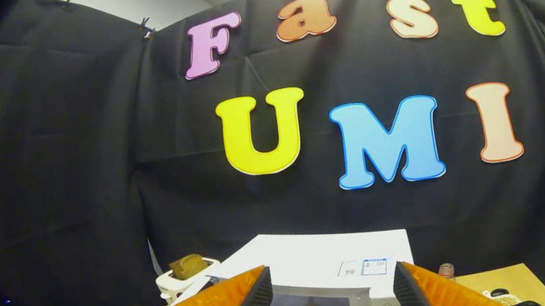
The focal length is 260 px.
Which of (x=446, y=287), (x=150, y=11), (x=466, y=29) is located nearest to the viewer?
(x=446, y=287)

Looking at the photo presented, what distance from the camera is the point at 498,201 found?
0.52 metres

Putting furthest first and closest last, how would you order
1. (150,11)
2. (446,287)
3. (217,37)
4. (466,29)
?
(150,11)
(217,37)
(466,29)
(446,287)

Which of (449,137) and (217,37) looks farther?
(217,37)

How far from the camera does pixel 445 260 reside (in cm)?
58.7

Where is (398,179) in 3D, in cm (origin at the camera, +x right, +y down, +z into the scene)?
(37.9, 9.0, 67.6)

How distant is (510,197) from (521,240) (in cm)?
19.3

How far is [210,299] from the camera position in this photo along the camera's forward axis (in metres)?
0.10

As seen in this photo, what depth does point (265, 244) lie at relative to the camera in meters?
0.58

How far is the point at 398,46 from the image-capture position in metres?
0.69

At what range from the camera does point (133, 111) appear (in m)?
1.08

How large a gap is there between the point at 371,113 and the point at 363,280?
566 mm

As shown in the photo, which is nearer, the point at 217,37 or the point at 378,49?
the point at 378,49

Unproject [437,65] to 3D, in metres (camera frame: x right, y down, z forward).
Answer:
(0.522, -0.344, 0.639)

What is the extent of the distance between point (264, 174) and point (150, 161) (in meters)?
0.56

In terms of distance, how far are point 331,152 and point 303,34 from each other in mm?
512

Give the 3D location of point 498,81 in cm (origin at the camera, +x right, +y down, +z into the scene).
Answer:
(73.0, -29.6, 53.9)

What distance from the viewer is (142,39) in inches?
45.09

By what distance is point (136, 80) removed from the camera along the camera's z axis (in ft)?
3.61

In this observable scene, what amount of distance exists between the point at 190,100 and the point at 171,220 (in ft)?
1.88

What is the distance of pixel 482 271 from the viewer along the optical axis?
514mm

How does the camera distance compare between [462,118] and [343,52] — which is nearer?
[462,118]

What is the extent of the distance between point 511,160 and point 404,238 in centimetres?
50.3
